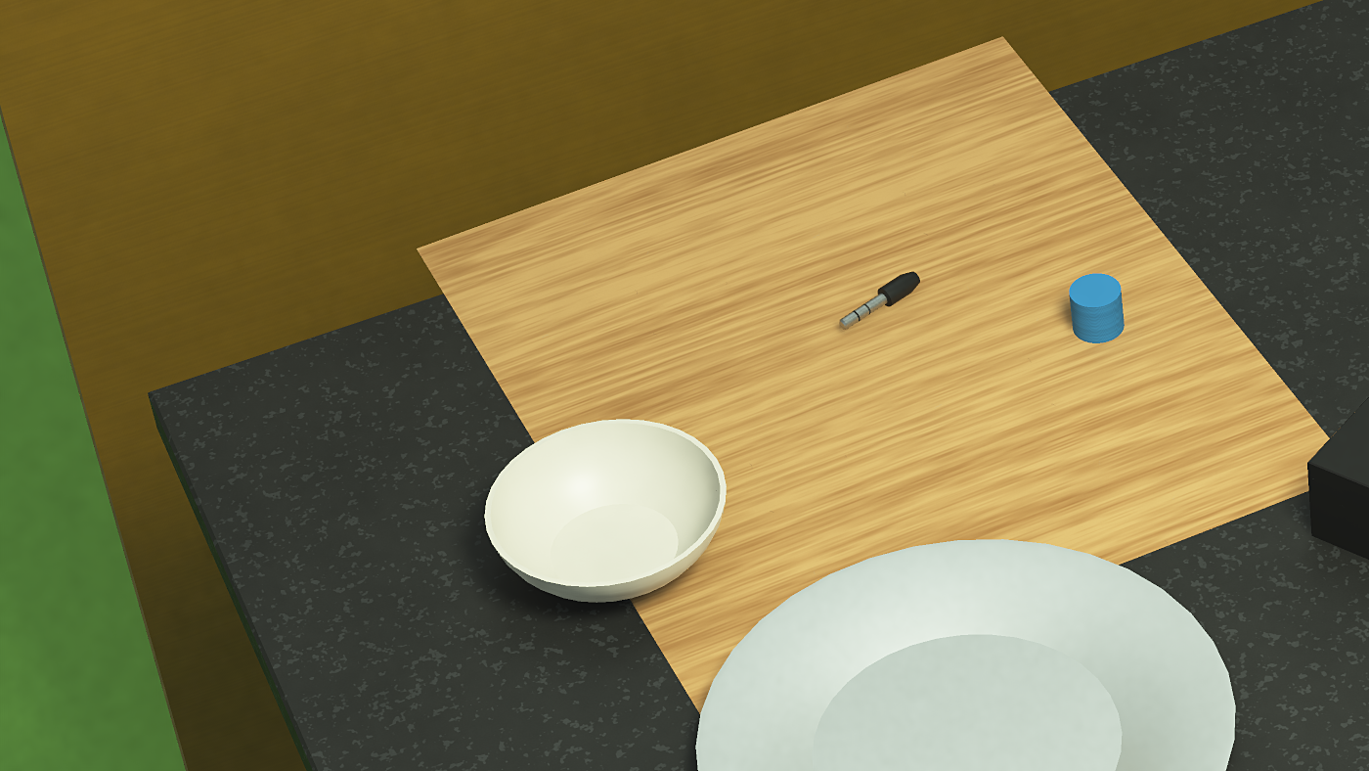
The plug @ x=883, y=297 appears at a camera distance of 258 cm.
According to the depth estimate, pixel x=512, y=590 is 246 cm from the camera.
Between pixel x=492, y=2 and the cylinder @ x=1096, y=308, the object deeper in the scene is pixel x=492, y=2.
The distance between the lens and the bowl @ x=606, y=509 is 249 cm.
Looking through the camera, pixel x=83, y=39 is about 284 cm away.
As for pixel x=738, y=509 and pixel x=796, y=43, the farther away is pixel x=796, y=43.
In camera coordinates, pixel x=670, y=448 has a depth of 248 cm.
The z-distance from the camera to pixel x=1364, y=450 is 238 cm.
